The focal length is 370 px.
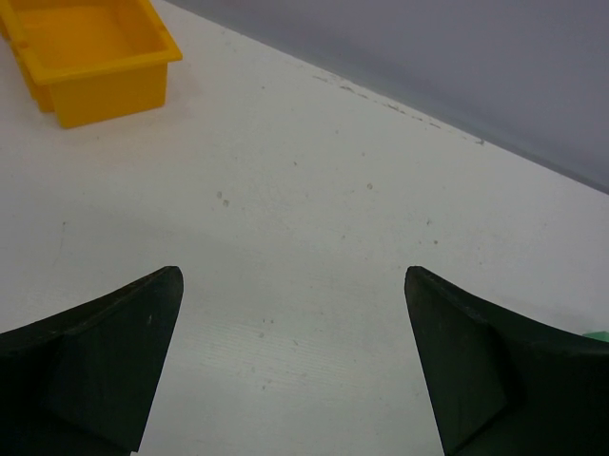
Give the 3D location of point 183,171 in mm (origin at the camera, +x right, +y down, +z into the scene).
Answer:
(-132, -62, 382)

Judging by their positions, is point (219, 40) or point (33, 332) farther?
point (219, 40)

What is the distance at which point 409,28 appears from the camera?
1.603ft

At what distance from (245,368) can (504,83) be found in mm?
528

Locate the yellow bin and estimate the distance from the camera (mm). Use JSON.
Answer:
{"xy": [109, 100], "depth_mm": 353}

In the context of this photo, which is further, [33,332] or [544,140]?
[544,140]

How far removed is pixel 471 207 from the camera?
0.519 m

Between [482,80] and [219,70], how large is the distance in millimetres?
378

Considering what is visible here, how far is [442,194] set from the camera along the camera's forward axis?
507mm

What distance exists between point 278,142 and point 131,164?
0.162 meters

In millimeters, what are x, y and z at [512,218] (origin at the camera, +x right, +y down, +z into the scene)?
(298, -19, 543)

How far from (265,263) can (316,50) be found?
1.103 ft

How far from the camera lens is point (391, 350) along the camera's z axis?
0.391 m

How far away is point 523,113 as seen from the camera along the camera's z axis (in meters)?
0.584

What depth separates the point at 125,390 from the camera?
0.103 metres

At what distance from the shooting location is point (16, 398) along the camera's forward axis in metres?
0.065

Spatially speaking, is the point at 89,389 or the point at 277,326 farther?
the point at 277,326

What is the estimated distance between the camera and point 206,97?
42.8 cm
